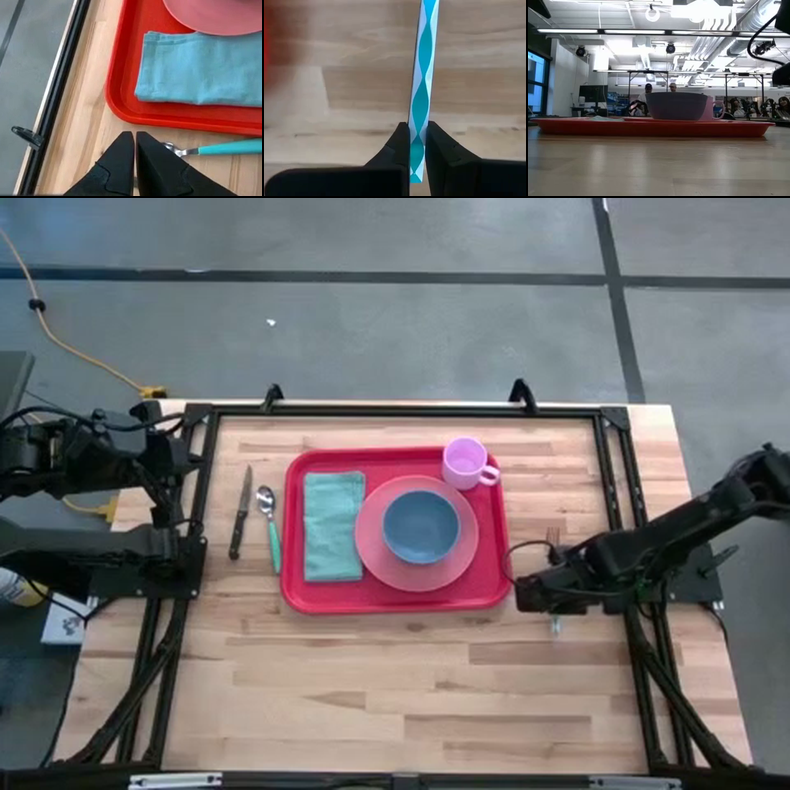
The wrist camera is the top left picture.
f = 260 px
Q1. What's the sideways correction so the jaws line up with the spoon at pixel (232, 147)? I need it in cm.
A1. 14.8 to the right

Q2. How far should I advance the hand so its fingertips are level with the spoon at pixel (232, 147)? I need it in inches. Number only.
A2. 8.1

